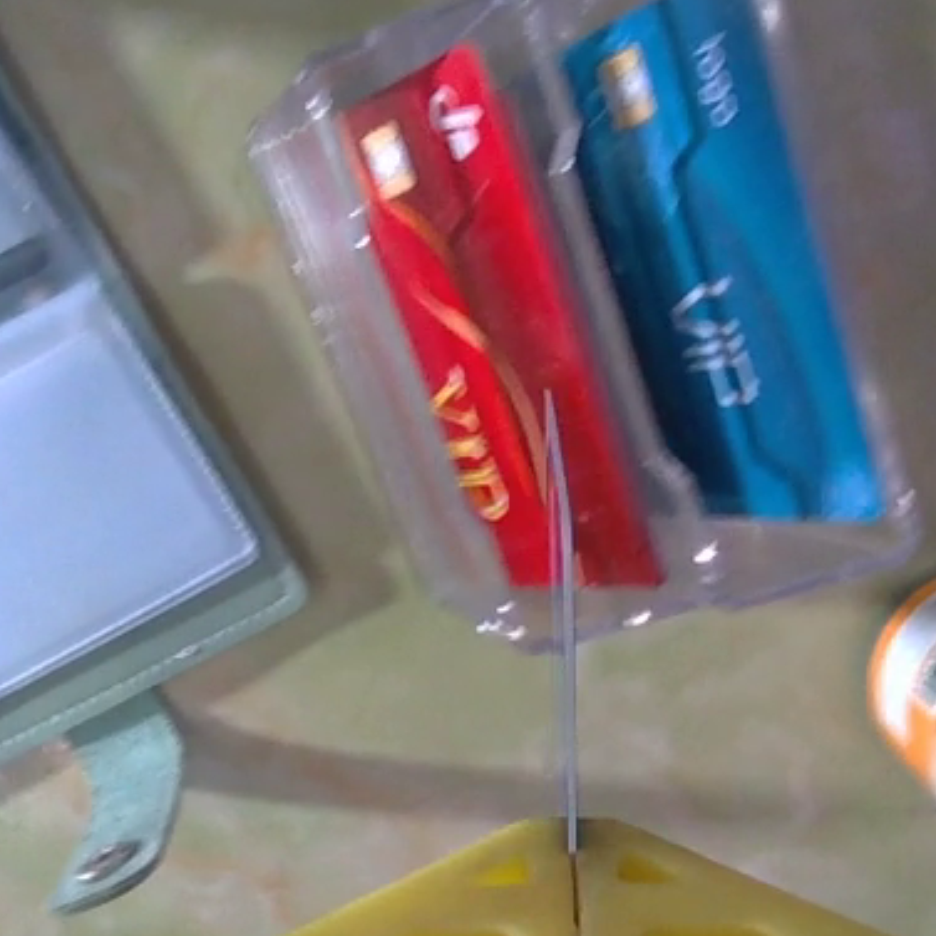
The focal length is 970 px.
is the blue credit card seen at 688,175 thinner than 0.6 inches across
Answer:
Nope
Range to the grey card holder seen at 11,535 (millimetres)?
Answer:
About 190 millimetres
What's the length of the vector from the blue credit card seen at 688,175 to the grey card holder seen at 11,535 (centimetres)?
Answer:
About 14.6 centimetres
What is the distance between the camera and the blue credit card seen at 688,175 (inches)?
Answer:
About 5.7 inches
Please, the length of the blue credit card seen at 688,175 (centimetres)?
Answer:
About 8.1 centimetres
